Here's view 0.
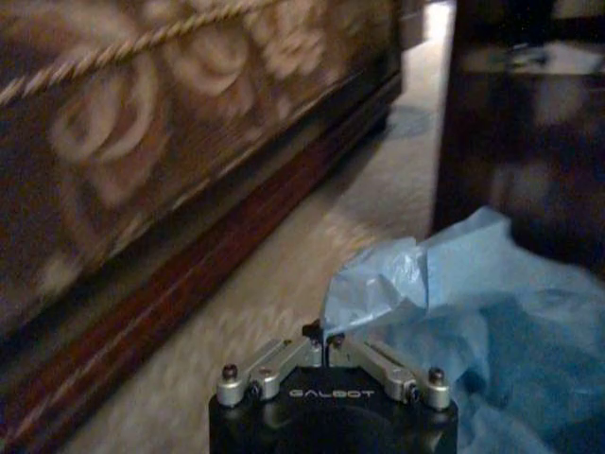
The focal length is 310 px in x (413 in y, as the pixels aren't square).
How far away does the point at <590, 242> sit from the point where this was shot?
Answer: Roughly 0.52 meters from the viewpoint.
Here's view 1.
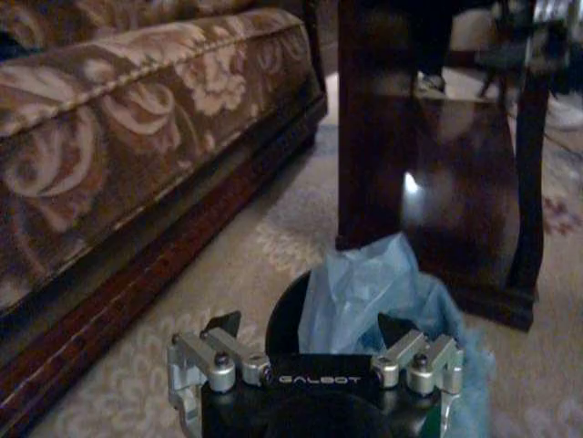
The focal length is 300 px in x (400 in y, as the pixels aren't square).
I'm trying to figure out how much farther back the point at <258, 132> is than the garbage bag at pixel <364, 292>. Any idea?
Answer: Roughly 0.70 meters.
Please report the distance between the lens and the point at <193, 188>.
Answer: It's roughly 0.77 meters from the lens.
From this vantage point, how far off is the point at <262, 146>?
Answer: That's 1.04 meters.
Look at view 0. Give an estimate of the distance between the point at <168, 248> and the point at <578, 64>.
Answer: It comes to 0.70 meters.
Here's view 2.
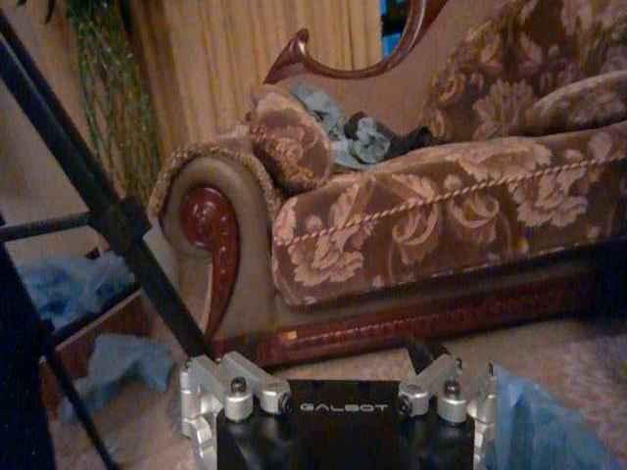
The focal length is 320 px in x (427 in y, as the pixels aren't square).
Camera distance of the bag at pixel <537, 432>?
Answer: Around 0.52 meters.
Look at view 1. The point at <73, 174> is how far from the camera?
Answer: Estimated at 0.44 meters.
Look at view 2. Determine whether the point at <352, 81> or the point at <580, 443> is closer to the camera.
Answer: I'd say the point at <580, 443>.
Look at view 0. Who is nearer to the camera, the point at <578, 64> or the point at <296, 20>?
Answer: The nearer one is the point at <578, 64>.
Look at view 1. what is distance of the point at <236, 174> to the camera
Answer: Depth: 0.92 meters.
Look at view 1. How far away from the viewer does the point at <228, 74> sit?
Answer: About 0.72 meters.
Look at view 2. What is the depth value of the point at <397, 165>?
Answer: Maybe 1.05 meters.
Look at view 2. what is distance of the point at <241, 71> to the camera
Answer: The depth is 2.28 meters.
